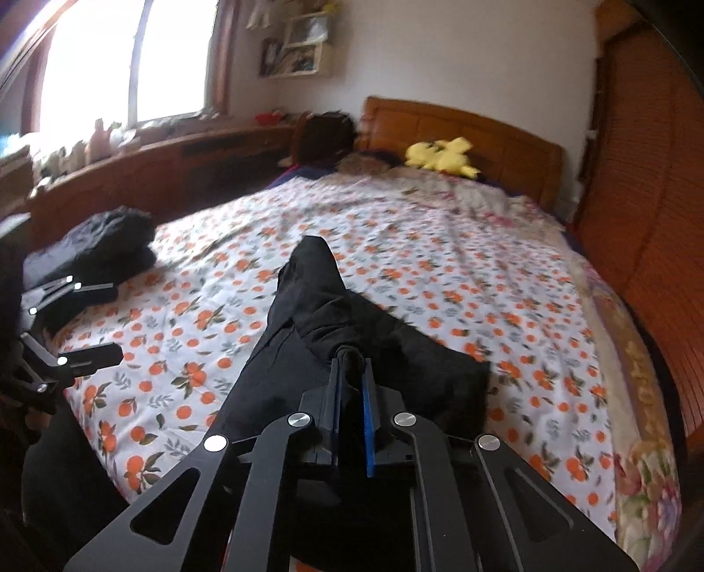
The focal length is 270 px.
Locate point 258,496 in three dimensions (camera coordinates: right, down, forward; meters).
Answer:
(-0.021, 0.044, 0.046)

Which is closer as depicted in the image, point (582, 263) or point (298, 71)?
point (582, 263)

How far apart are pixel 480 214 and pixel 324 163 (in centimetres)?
91.9

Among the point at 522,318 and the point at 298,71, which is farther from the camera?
the point at 298,71

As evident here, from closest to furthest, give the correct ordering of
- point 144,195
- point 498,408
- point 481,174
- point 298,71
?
point 498,408
point 144,195
point 481,174
point 298,71

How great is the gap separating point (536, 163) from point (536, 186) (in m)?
0.16

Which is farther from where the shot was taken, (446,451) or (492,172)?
(492,172)

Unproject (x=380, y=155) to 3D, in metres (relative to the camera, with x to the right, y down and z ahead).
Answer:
(0.190, -0.958, 1.616)

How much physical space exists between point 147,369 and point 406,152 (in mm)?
1882

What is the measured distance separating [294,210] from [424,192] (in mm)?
783

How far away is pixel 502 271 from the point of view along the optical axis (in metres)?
0.65

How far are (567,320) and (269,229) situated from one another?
0.78 metres

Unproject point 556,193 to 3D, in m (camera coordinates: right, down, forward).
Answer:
(1.400, -0.727, 1.358)

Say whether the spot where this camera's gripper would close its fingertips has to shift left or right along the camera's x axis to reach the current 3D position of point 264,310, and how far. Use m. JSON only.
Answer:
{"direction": "left", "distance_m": 0.150}

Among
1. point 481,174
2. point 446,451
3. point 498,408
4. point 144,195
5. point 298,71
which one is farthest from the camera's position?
point 298,71

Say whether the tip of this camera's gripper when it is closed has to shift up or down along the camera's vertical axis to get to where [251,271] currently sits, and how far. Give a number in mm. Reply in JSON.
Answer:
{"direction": "up", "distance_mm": 95}

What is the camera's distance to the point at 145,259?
1.619ft

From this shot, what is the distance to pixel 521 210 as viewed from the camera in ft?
4.08

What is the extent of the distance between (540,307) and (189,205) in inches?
62.38

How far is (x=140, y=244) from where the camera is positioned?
1.577 ft

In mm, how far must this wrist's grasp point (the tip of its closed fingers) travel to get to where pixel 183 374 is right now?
302

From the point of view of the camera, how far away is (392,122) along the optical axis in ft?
5.33

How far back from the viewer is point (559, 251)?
0.75 meters

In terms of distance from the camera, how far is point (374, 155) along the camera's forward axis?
1.62 metres

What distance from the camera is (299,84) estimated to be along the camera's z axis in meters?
1.76

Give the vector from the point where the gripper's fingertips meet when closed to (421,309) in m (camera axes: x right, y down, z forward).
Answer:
(0.128, -0.018, 0.362)

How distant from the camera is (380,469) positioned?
6.1 centimetres
